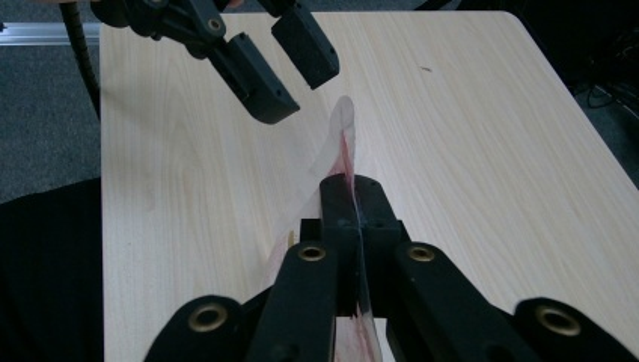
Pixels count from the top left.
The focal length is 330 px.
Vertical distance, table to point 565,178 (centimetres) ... 0.0
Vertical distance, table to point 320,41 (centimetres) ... 17.0
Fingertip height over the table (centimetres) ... 19.0
